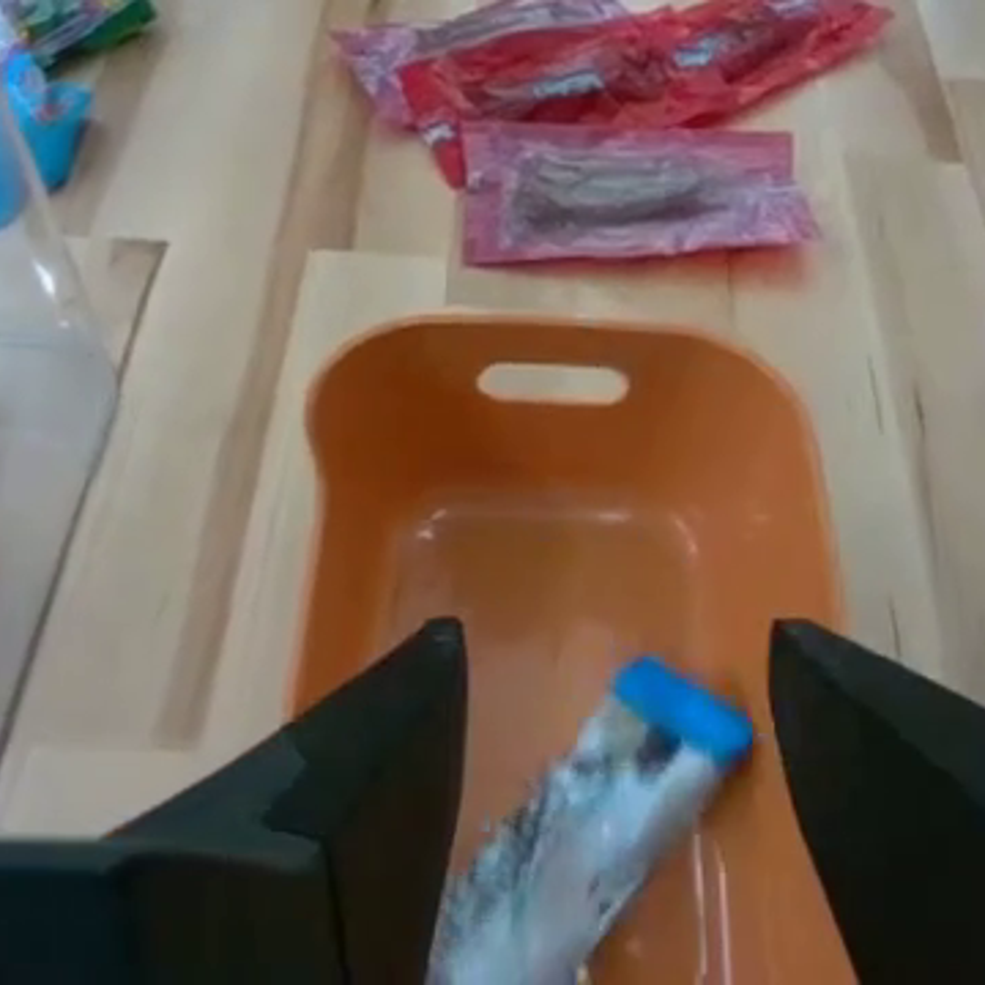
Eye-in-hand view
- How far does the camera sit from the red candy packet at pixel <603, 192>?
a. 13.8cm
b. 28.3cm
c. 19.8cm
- b
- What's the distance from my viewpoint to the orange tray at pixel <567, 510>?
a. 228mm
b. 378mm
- a
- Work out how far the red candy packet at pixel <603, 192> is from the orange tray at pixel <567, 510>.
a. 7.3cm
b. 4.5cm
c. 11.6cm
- c
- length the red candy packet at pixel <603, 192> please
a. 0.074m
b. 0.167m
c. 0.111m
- c
